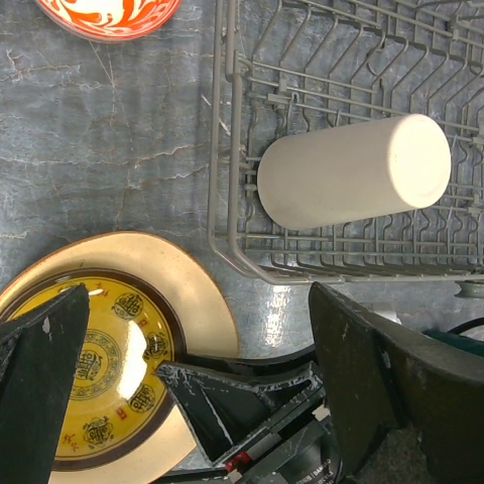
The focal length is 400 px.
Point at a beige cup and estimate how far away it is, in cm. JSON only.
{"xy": [363, 170], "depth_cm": 25.6}
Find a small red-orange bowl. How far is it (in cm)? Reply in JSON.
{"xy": [101, 20], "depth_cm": 29.1}
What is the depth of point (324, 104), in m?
0.393
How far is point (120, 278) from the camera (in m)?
0.302
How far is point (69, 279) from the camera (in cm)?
28.6
